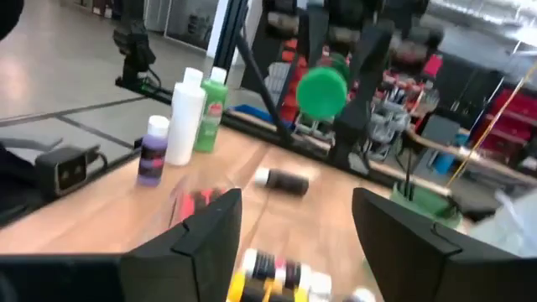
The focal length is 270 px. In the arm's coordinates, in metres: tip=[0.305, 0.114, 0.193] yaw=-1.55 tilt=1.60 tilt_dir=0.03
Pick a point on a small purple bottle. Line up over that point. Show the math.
Small purple bottle: at (153, 151)
Going straight down, the gripper lands: below the picture
Error right in the picture ≈ -0.147 m
Error up in the picture ≈ 0.257 m
Picture right, in the arm's axes = (cos(yaw), sin(yaw)) = (cos(-1.55), sin(-1.55)) = (0.021, -1.000)
Picture up, in the arm's axes = (-sin(yaw), cos(yaw)) = (1.000, 0.021)
Move = error right × picture right + error up × picture up = -0.147 × (0.021, -1.000) + 0.257 × (1.000, 0.021) = (0.254, 0.152) m
New position = tip + move = (0.305, 0.114) + (0.254, 0.152) = (0.559, 0.266) m
Length of the move = √(0.254² + 0.152²) = 0.296 m
Already lined up (within 0.02 m)? 0.296 ≥ 0.02, so no
